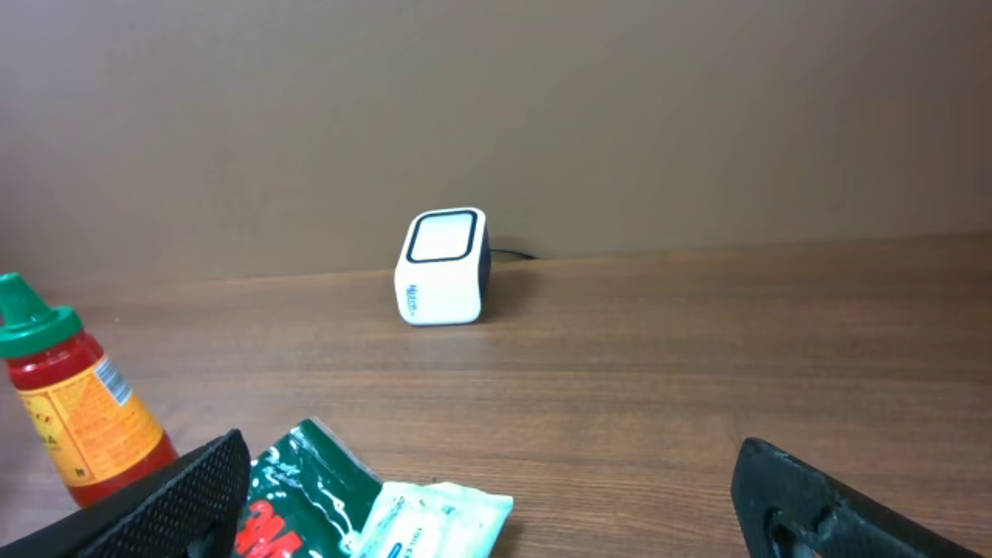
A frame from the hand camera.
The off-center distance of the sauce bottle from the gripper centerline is twenty-four centimetres to the left.
